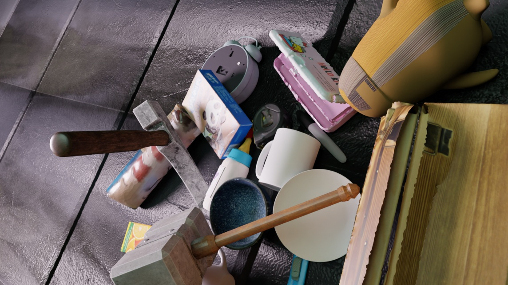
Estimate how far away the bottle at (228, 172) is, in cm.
71.5
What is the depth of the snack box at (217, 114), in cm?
74.8
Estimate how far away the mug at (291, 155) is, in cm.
65.9
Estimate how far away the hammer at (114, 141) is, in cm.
62.1
